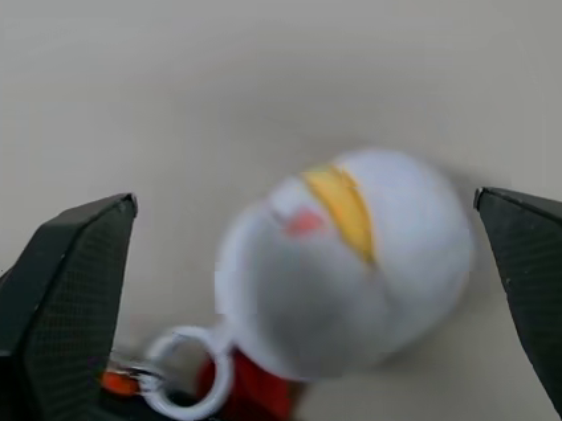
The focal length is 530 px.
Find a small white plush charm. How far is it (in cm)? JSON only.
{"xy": [343, 260], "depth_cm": 11.1}
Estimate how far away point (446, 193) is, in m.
0.122
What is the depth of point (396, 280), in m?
0.112
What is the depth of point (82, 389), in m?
0.073
